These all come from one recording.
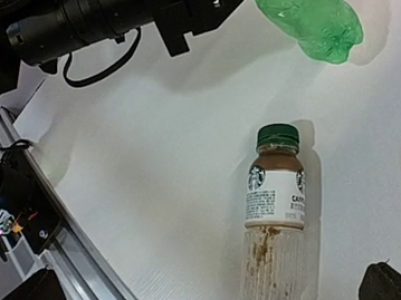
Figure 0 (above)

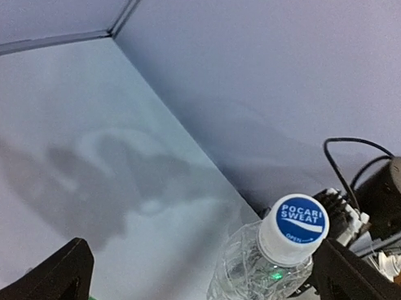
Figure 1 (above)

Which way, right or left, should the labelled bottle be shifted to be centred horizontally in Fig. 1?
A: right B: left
B

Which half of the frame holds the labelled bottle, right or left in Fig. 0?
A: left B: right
B

